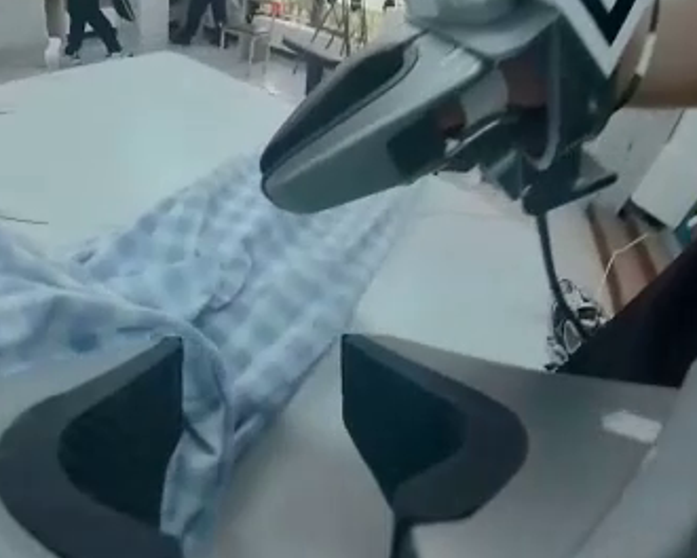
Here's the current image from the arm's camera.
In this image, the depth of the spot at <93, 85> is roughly 30 cm.
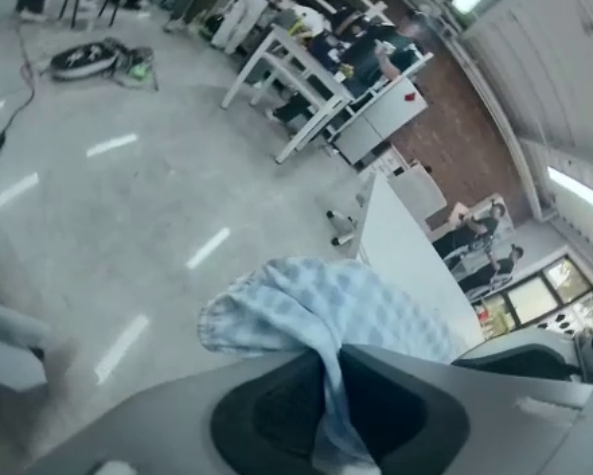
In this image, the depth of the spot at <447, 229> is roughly 339 cm.
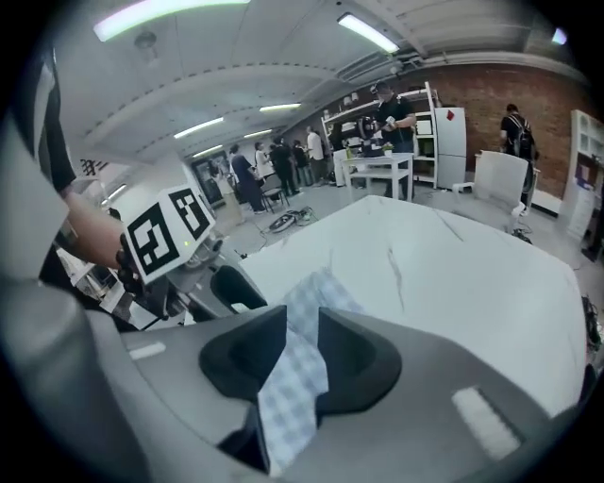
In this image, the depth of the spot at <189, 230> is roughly 11 cm.
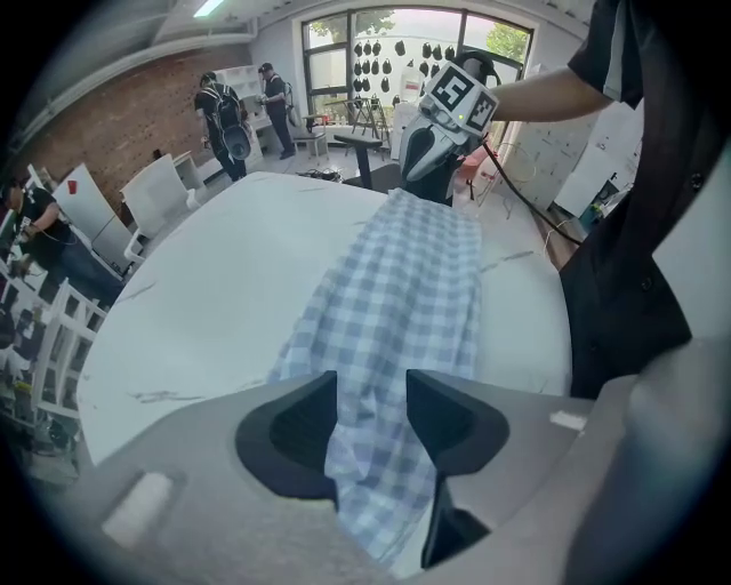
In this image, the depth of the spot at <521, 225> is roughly 158 cm.
